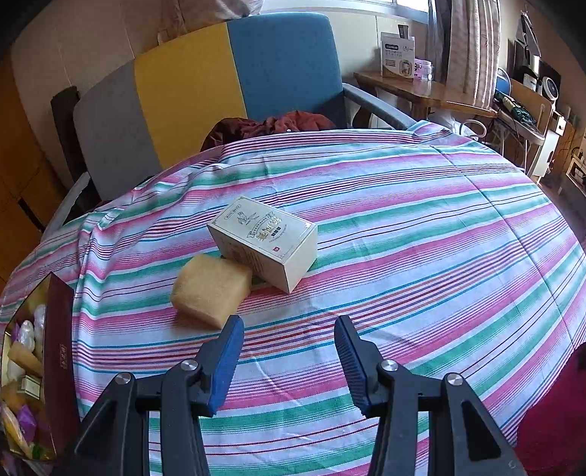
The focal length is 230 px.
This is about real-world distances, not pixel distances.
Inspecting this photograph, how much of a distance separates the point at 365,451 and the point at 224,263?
203mm

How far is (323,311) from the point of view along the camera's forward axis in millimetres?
200

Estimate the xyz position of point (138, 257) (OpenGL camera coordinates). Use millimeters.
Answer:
(-212, -22, -267)

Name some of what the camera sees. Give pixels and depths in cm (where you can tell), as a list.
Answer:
- red sleeve (558, 418)
- cream carton (265, 242): 19.8 cm
- dark red cloth (267, 127): 51.5 cm
- yellow sponge-like block (211, 293): 18.6 cm
- wooden side table (418, 89): 68.2 cm

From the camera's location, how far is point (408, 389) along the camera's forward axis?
0.057 m

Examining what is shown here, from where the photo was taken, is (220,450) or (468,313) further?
(468,313)

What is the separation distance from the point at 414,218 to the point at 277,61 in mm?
749

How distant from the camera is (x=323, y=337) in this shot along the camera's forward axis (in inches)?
7.27

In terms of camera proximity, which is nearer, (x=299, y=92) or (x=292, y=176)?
(x=292, y=176)

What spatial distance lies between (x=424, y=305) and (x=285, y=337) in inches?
5.34

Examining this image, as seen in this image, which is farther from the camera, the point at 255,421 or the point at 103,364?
the point at 103,364

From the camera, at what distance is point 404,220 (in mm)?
266

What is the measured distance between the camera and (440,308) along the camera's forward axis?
7.28 inches

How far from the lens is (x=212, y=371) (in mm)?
69

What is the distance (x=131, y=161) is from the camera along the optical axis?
0.747 metres

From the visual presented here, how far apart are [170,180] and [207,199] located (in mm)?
110

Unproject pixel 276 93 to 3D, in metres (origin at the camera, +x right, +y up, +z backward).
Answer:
(-0.057, 0.525, -0.724)

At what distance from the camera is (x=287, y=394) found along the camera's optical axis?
153 mm
